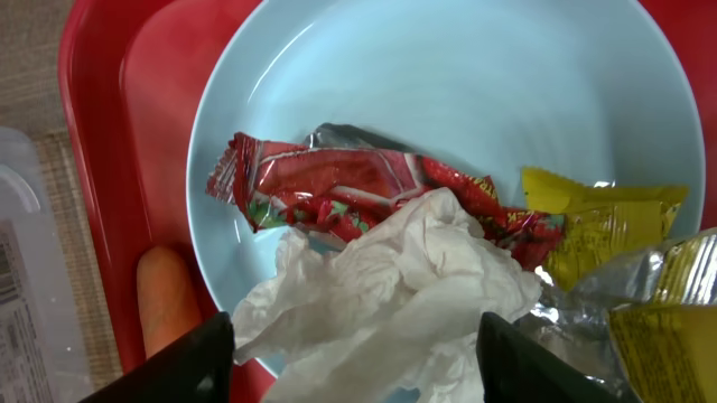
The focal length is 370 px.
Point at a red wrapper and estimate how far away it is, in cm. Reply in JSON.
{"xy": [329, 189], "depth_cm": 12.4}
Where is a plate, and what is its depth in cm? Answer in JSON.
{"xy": [511, 84], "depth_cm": 14.4}
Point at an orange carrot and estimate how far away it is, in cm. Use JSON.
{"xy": [170, 317], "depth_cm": 13.8}
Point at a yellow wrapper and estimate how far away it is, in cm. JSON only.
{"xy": [618, 217], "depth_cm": 12.7}
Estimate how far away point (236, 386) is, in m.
0.158
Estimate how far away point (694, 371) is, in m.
0.119
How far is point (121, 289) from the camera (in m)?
0.142
